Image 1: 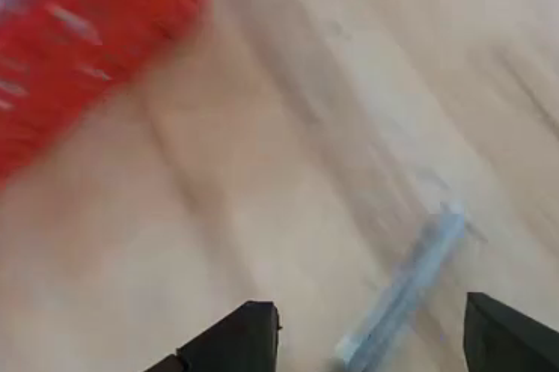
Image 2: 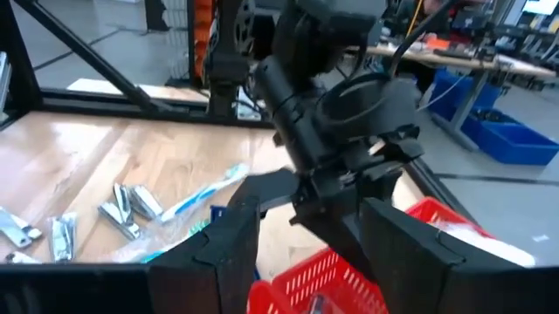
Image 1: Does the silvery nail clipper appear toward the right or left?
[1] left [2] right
2
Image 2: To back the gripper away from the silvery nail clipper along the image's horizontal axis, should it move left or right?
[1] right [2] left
1
